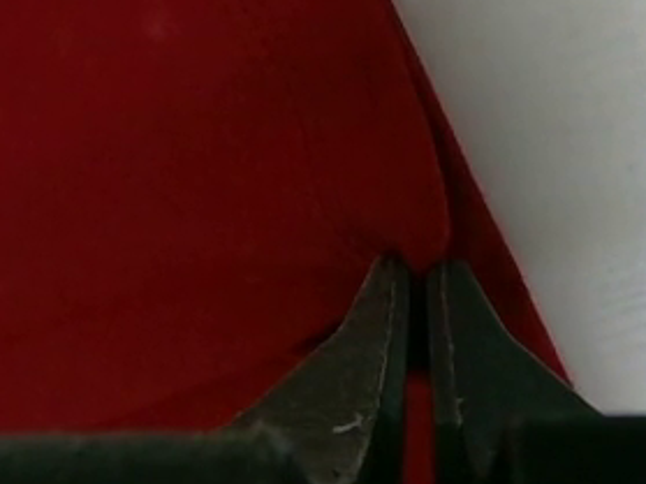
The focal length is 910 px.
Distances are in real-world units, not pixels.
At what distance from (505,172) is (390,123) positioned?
0.076 feet

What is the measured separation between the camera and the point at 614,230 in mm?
158

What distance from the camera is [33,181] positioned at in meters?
0.170

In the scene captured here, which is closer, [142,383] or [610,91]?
[610,91]

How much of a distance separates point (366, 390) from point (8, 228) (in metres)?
0.105

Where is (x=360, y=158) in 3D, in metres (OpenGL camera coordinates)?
(0.007, 0.014, -0.156)

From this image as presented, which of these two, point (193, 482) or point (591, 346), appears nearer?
point (193, 482)

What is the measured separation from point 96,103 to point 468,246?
70 mm

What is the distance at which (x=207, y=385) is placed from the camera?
17.9 centimetres

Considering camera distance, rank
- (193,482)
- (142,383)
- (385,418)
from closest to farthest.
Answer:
(193,482)
(385,418)
(142,383)

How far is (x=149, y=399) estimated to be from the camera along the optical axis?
18.3cm

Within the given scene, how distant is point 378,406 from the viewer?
0.088 meters

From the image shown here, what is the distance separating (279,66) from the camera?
0.153 meters

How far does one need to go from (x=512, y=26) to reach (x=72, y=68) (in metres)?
0.076

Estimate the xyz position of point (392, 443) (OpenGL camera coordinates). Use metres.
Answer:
(0.006, -0.016, -0.077)

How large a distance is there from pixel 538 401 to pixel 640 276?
0.083 metres

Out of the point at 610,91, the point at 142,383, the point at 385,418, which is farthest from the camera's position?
the point at 142,383

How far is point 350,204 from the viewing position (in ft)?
0.520

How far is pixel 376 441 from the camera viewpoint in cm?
7.8

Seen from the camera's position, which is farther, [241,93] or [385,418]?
[241,93]

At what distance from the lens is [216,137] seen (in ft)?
0.522

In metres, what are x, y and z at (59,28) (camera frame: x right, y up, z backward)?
(-0.045, 0.037, -0.159)

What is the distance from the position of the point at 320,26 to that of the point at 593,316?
0.237 ft
